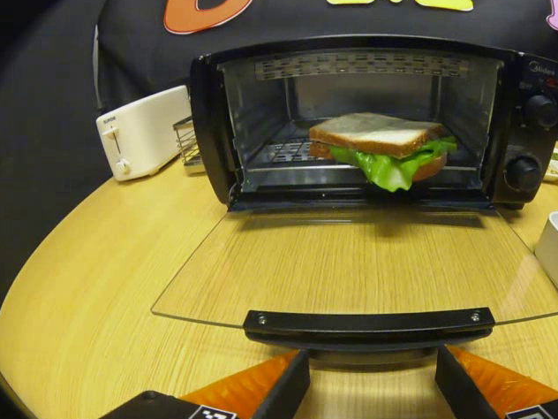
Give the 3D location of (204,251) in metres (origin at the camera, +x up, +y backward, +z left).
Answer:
(-0.045, -0.280, 0.078)

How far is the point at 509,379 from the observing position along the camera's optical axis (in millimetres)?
64

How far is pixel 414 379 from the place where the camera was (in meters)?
0.12

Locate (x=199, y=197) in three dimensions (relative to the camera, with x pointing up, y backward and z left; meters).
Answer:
(0.020, -0.383, 0.112)

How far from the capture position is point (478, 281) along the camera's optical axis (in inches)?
6.66

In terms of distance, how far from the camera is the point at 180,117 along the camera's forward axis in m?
0.55

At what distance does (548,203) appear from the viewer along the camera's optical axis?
0.724 feet

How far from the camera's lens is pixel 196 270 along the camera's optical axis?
0.844 feet

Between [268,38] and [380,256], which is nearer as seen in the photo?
[380,256]

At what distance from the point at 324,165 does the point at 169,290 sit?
0.20 metres

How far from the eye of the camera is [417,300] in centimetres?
17.3

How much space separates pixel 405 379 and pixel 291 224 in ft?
0.65

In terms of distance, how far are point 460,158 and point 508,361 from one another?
21.8 centimetres

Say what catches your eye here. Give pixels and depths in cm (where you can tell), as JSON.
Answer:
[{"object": "open oven", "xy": [380, 121], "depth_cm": 26.2}, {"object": "table", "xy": [108, 262]}, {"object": "door handle", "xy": [369, 324], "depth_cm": 12.5}]

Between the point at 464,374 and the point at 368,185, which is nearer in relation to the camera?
the point at 464,374

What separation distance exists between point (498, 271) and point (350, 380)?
154 mm

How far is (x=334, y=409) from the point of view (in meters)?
0.12

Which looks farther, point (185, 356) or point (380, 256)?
point (380, 256)
